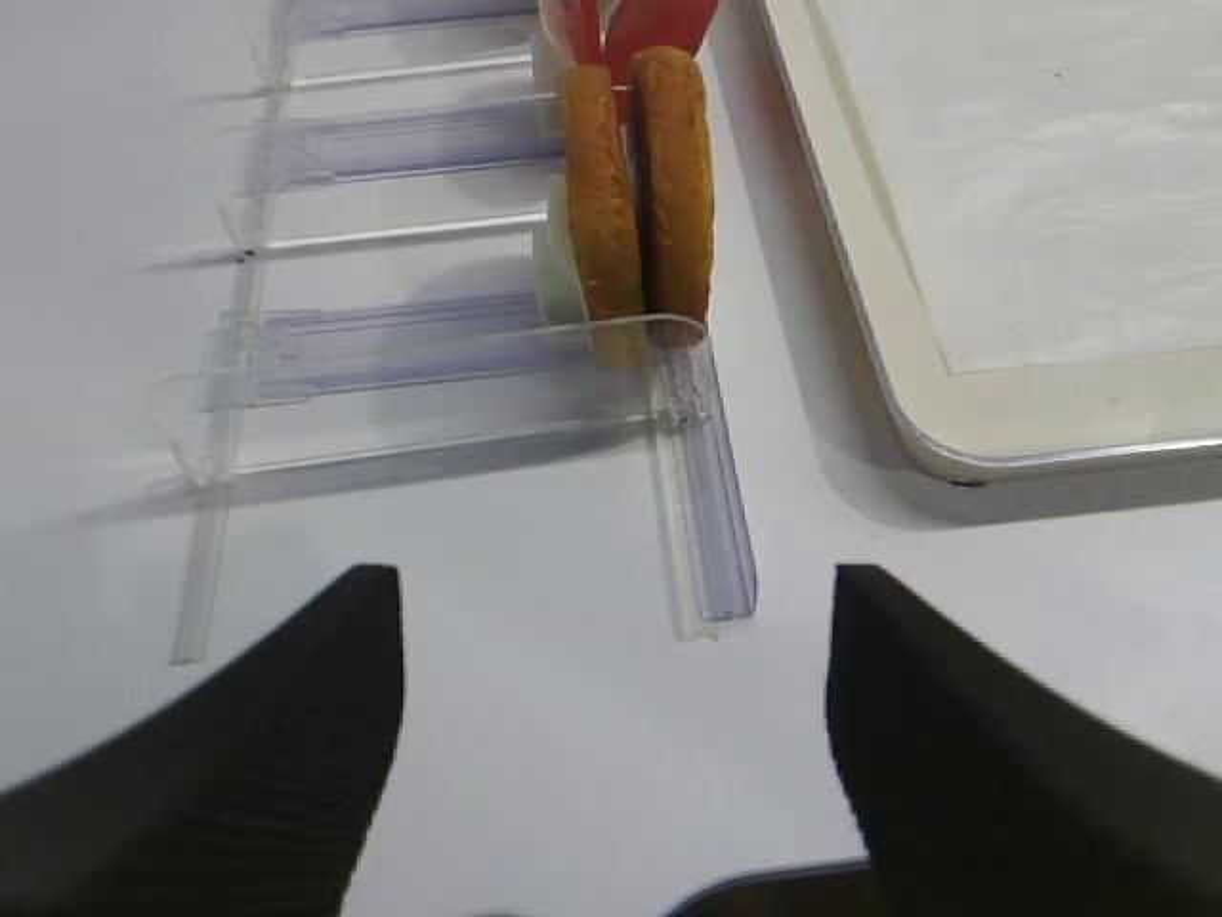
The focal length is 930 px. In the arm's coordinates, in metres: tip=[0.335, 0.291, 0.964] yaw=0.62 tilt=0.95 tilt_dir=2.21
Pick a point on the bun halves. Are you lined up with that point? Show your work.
Bun halves: at (678, 188)
Spot straight below the gripper: (628, 844)
Gap right in the picture ≈ 0.017 m
Gap up in the picture ≈ 0.156 m
Picture right, in the arm's axes = (cos(yaw), sin(yaw)) = (cos(0.62), sin(0.62)) = (0.814, 0.581)
Picture up, in the arm's axes = (-sin(yaw), cos(yaw)) = (-0.581, 0.814)
Move = gap right · picture right + gap up · picture up = 0.017 · (0.814, 0.581) + 0.156 · (-0.581, 0.814) = (-0.077, 0.137) m
Goal = tip + move = (0.335, 0.291) + (-0.077, 0.137) = (0.258, 0.428) m
Distance to move = √((-0.077)² + 0.137²) = 0.157 m
Lined up (within 0.02 m)? 0.157 ≥ 0.02, so no
